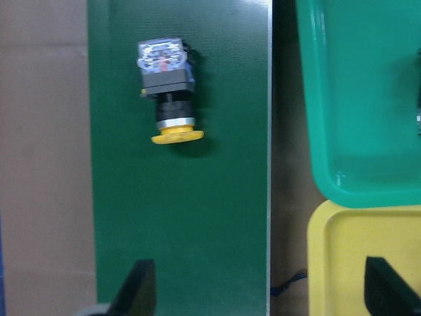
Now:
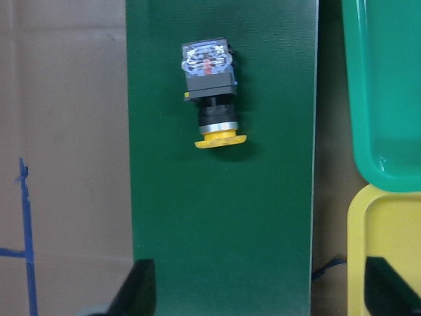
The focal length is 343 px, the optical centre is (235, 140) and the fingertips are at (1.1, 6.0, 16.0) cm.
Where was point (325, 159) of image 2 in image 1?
[287, 174]
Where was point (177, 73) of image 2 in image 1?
[135, 72]
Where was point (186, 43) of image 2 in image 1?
[142, 41]
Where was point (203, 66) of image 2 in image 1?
[159, 63]
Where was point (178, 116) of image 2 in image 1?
[136, 112]
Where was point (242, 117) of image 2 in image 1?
[199, 114]
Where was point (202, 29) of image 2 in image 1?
[159, 30]
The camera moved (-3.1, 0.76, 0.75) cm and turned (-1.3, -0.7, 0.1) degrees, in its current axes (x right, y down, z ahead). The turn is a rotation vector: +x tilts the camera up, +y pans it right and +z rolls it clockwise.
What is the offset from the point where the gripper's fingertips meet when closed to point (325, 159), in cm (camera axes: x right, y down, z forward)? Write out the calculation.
Match in image 1: (287, 174)
Lens distortion: small
Without the rotation = (287, 174) rotated by (1.3, 0.7, -0.1) degrees = (291, 166)
Shift in x = 291 - 325 = -34 px
Pixels from centre = 291 - 235 = 56 px
Depth = (focal length * move right - pixels from centre * move ahead) / shift = (343 * (-3.1) - 56 * 0.75) / (-34) = (-1063.3 - 42) / (-34) = -1105.3 / (-34) = 32.5 cm
Right of the camera = (x - centre x) * depth / focal length = (325 - 235) * 32.5 / 343 = 8.5 cm
Down from the camera = (y - centre y) * depth / focal length = (159 - 140) * 32.5 / 343 = 1.8 cm
Offset = (right, down, depth) - fingertips = (8.5, 1.8, 32.5) - (1.1, 6.0, 16.0) = (7.4, -4.2, 16.5) cm
Between the fingers? no
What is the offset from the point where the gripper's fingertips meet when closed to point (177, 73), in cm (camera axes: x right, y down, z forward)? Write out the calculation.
Match in image 1: (135, 72)
Lens distortion: small
Without the rotation = (135, 72) rotated by (1.3, 0.7, -0.1) degrees = (139, 64)
Shift in x = 139 - 177 = -38 px
Pixels from centre = 139 - 235 = -96 px
Depth = (focal length * move right - pixels from centre * move ahead) / shift = (343 * (-3.1) - (-96) * 0.75) / (-38) = (-1063.3 - (-72)) / (-38) = -991.3 / (-38) = 26.1 cm
Right of the camera = (x - centre x) * depth / focal length = (177 - 235) * 26.1 / 343 = -4.4 cm
Down from the camera = (y - centre y) * depth / focal length = (73 - 140) * 26.1 / 343 = -5.1 cm
Offset = (right, down, depth) - fingertips = (-4.4, -5.1, 26.1) - (1.1, 6.0, 16.0) = (-5.5, -11.1, 10.1) cm
Between the fingers? no
